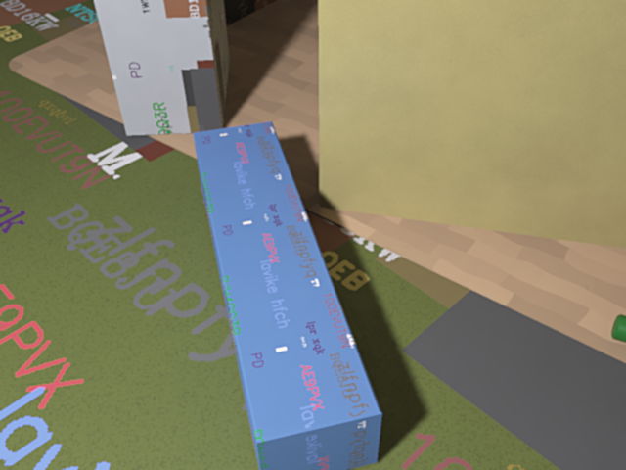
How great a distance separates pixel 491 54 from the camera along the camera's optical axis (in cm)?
27.7

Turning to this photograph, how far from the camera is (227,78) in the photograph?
458 millimetres

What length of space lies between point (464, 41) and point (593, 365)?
0.149 meters

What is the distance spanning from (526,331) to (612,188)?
0.081 metres

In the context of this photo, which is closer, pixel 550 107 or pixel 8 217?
pixel 550 107

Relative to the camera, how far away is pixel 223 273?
0.890ft

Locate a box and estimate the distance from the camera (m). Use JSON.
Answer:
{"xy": [284, 310], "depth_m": 0.256}

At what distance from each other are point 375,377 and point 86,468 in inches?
4.71

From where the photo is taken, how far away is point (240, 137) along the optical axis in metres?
0.345

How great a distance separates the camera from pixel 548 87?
28.2 centimetres

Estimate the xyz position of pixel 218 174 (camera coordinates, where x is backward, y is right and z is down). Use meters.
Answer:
(-0.321, -0.047, -0.030)

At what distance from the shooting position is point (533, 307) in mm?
301

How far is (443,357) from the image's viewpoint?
0.283m

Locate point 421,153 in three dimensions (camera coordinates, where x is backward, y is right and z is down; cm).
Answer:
(-31.8, 5.3, -4.0)

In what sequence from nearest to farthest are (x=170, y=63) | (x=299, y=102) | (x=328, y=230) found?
(x=328, y=230) < (x=170, y=63) < (x=299, y=102)

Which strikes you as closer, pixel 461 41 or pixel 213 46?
pixel 461 41

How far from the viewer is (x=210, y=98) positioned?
15.50 inches

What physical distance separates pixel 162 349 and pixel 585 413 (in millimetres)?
180
